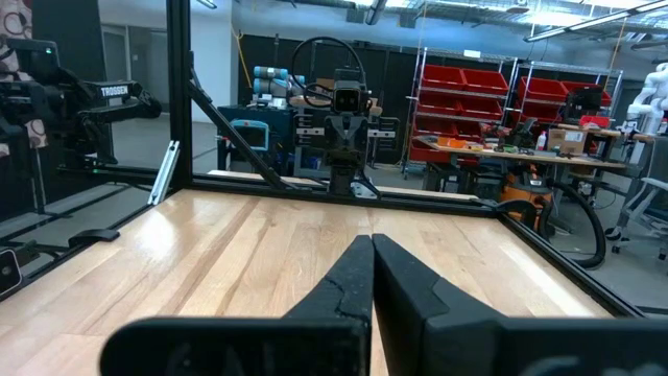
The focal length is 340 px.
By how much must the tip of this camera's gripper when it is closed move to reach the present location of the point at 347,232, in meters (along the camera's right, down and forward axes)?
(0.011, 0.057, 0.488)

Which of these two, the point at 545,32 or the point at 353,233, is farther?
the point at 545,32

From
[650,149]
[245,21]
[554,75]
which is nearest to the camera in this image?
[650,149]

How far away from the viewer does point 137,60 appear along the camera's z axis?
4024mm

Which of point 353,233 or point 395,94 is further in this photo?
point 395,94

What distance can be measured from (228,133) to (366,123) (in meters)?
0.31

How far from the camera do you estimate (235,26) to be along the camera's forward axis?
14.171 ft

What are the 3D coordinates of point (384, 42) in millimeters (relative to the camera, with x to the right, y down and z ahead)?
(623, -1839, 4215)

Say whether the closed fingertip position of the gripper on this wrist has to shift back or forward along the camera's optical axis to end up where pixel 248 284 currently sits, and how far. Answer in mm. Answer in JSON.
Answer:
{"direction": "forward", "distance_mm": 310}

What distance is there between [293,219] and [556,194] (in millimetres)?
3143

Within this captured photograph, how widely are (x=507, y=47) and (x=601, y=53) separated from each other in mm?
1086

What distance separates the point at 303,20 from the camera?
13.950ft

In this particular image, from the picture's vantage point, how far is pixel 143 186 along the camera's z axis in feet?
2.43

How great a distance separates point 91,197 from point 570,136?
4116 mm

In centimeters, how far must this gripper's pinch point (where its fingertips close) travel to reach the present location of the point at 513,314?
39.0

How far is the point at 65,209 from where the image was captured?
7.977ft

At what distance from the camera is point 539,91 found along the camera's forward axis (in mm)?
3604

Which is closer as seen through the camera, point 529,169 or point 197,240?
point 197,240

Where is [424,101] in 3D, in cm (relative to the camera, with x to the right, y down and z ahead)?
(96.7, -94.8, 365.2)

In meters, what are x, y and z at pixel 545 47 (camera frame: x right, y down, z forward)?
(2.560, -1.727, 4.075)

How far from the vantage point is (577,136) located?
2.98m

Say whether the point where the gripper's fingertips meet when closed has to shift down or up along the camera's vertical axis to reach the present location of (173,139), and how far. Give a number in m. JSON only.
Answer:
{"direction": "up", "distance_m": 0.123}

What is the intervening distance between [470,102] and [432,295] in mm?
3939

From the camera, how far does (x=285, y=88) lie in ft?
8.44

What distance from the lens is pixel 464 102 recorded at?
361.3 cm

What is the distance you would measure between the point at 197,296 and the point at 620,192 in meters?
3.64

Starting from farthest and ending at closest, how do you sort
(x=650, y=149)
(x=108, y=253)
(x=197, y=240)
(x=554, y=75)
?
(x=554, y=75), (x=650, y=149), (x=197, y=240), (x=108, y=253)
